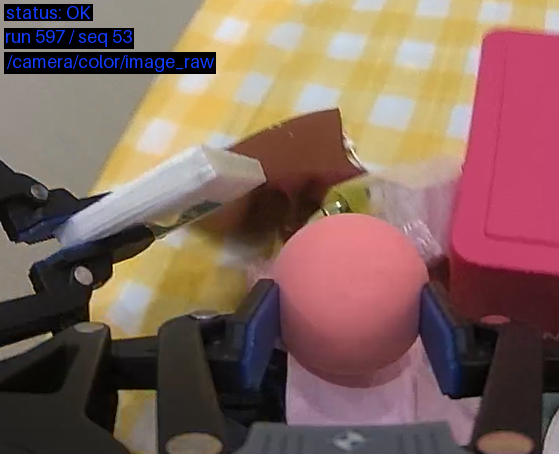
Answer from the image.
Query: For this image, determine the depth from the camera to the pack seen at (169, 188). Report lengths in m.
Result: Approximately 0.174 metres.
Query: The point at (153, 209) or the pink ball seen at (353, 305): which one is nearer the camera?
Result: The pink ball seen at (353, 305).
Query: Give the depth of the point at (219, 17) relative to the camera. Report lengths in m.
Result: Approximately 0.443 metres.
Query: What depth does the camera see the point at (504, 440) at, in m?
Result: Approximately 0.063 metres.
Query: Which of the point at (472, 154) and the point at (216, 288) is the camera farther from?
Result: The point at (216, 288).
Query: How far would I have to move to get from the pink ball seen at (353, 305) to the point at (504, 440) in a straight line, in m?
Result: Approximately 0.081 metres.
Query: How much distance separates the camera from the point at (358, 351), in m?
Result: Approximately 0.143 metres.
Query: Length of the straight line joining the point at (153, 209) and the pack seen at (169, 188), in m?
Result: Approximately 0.010 metres.
